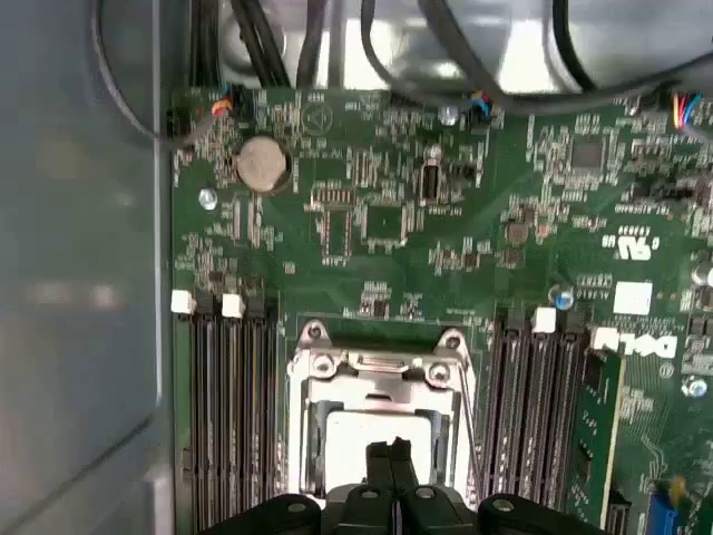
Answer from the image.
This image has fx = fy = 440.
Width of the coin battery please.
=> Looks like 1.9 cm.
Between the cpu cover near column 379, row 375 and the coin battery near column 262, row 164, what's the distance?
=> About 9.4 cm apart.
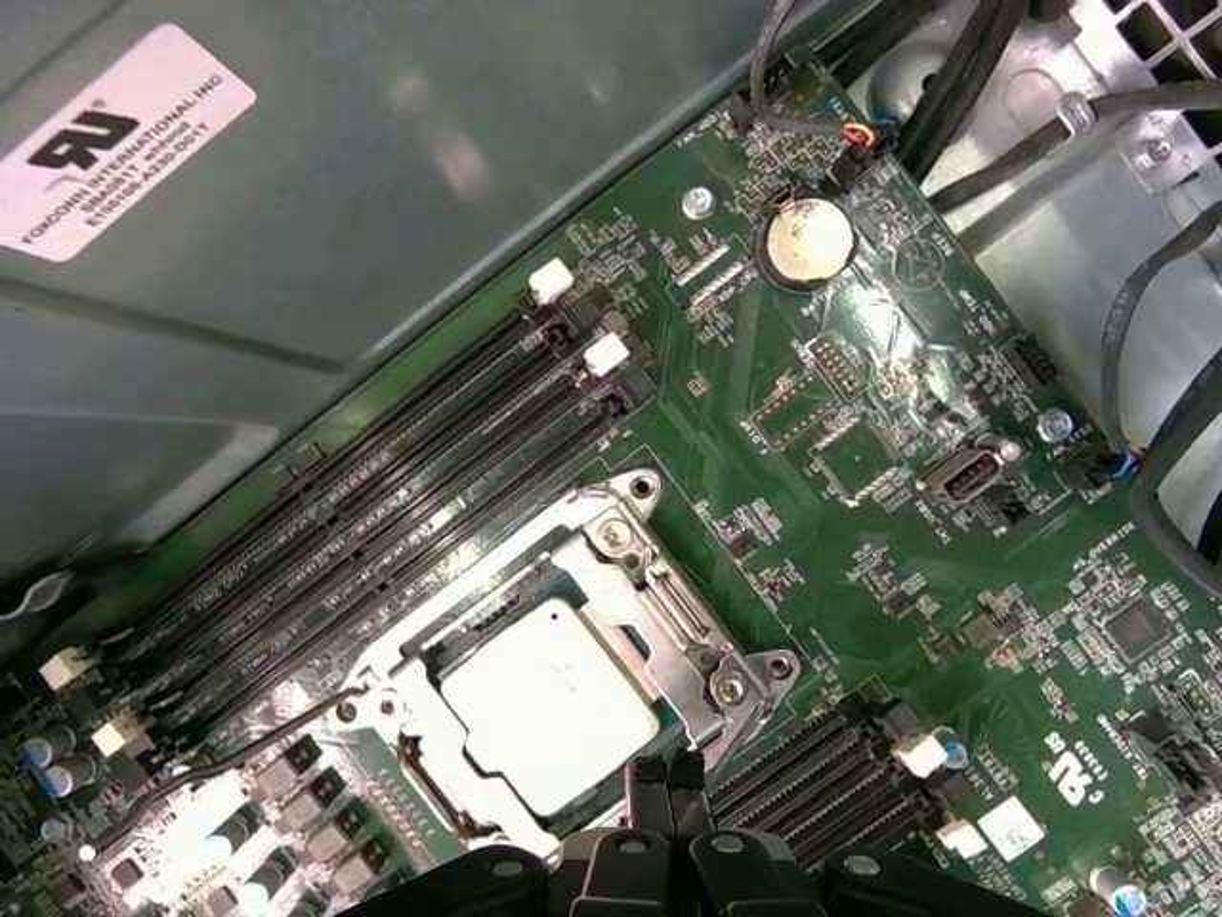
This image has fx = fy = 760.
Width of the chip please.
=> Looks like 4.2 cm.
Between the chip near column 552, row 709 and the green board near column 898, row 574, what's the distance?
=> About 8.9 cm apart.
